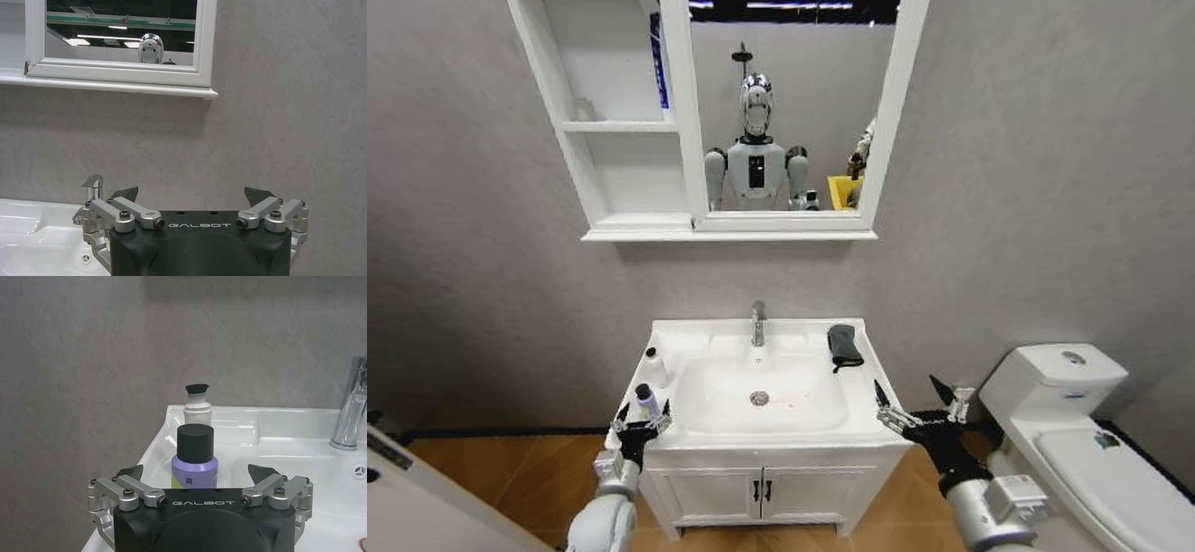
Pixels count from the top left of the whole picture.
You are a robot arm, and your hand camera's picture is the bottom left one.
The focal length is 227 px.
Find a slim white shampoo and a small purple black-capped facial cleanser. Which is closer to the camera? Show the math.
Slim white shampoo: pixel (196, 407), depth ≈ 29.5 cm
Small purple black-capped facial cleanser: pixel (194, 459), depth ≈ 19.7 cm
Depths: 19.7 < 29.5
Answer: small purple black-capped facial cleanser
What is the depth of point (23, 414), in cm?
61.9
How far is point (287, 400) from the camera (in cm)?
53.9
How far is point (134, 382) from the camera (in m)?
0.563
